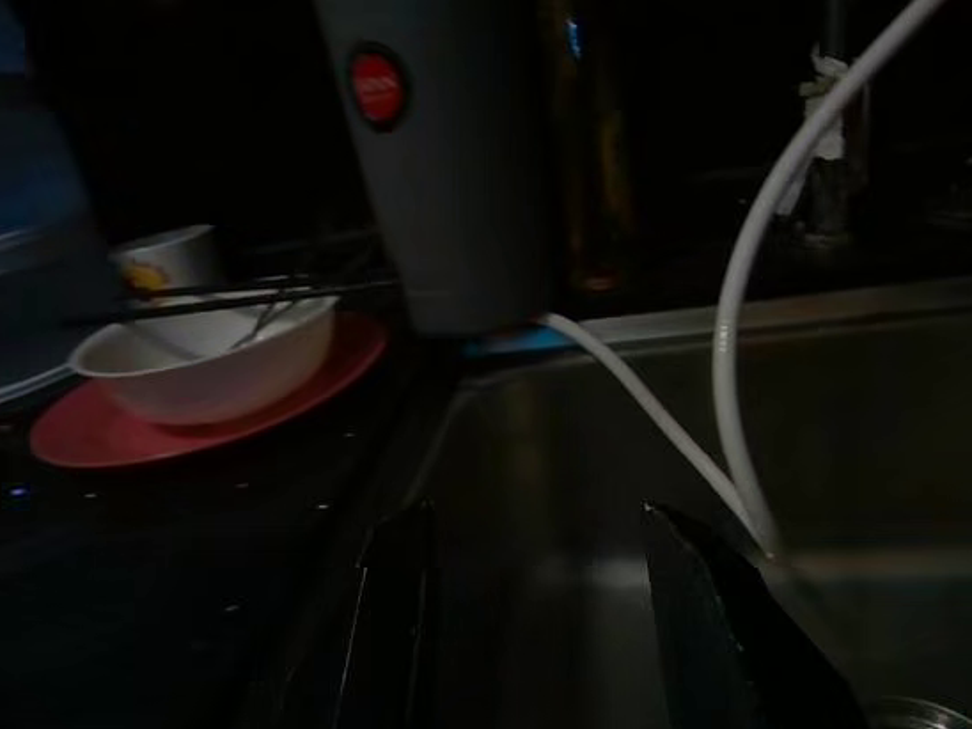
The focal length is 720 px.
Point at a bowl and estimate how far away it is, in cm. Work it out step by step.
Position in the image: (178, 371)
Edge pixels: (102, 381), (327, 352)
Span in pixels = √((327 − 102)² + (381 − 352)²) = 227 px
Actual span ≈ 11.9 cm
Depth = focal length × actual span / span in pixels = 720 × 11.9 / 227 = 37.7 cm
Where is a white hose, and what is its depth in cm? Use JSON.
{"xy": [793, 158], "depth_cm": 36.1}
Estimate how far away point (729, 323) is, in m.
0.361
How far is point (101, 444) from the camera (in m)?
0.423
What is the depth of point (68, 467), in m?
0.409
